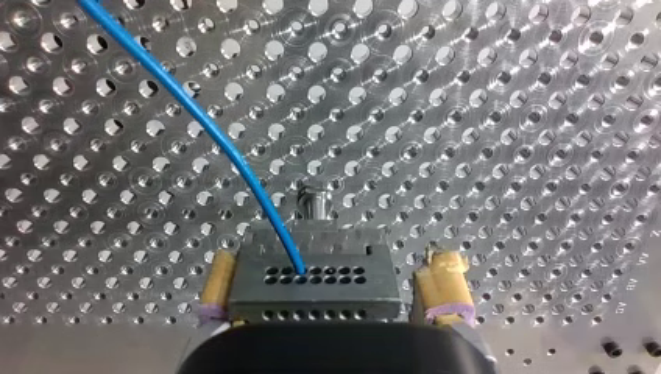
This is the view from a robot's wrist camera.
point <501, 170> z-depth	25.4 cm.
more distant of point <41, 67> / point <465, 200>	Point <465, 200>.
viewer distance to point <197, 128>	23.6 cm.
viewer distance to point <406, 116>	23.6 cm.
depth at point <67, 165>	24.3 cm.
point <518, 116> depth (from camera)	23.9 cm.
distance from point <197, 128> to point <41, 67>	7.4 cm.
